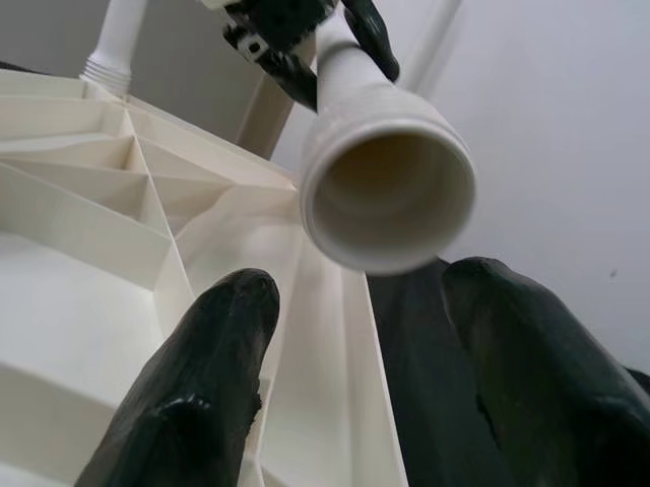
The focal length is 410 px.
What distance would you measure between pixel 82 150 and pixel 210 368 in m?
0.280

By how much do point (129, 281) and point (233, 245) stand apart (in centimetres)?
10.7

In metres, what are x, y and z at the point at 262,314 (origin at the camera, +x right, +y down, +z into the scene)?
(-0.013, 0.016, 0.087)

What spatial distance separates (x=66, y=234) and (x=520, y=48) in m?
0.550

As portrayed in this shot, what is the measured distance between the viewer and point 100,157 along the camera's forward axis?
0.298 meters

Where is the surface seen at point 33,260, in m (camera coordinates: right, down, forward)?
(-0.133, 0.010, 0.185)

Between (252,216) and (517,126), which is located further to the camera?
(517,126)

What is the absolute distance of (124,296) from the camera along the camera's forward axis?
0.192m

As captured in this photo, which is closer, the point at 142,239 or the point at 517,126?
the point at 142,239

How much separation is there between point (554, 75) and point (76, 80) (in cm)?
55.5

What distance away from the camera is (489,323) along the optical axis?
78 millimetres

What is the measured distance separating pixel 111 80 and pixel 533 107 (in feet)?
1.665

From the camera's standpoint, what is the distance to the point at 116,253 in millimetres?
203

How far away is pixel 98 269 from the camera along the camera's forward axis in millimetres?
200

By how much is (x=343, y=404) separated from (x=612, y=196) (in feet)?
1.537

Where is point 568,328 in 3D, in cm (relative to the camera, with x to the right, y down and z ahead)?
(3.9, 1.4, 6.5)

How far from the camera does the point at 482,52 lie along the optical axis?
532 millimetres

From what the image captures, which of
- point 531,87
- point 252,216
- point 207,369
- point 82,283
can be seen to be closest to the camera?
point 207,369

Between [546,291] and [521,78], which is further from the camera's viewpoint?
[521,78]

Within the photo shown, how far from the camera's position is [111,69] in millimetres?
450

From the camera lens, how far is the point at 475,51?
0.535 meters

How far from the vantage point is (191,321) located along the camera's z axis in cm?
7.2

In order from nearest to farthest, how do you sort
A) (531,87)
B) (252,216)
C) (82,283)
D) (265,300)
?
(265,300) < (82,283) < (252,216) < (531,87)
